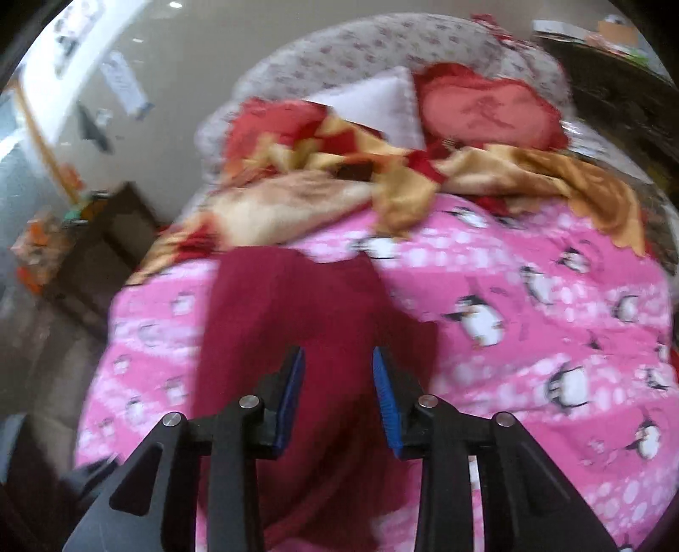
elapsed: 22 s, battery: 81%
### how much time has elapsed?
22 s

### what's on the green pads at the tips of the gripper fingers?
the pads are blue, not green, and nothing's on them

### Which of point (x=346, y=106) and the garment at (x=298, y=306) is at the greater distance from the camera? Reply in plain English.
My answer is point (x=346, y=106).

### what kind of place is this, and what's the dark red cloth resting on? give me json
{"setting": "bedroom", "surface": "bed"}

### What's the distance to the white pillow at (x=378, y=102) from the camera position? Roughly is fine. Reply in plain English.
It's about 21 inches away.

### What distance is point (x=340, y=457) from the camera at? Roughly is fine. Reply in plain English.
The camera is 5 inches from point (x=340, y=457).

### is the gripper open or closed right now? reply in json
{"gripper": "open"}

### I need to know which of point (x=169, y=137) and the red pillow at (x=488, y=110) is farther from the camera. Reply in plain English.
Point (x=169, y=137), I'd say.

